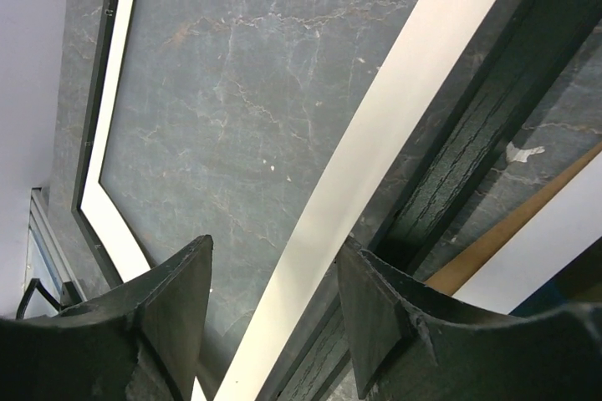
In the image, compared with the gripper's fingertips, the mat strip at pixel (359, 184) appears higher.
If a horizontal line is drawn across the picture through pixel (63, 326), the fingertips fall above it.
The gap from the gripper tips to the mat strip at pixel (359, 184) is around 4 centimeters.
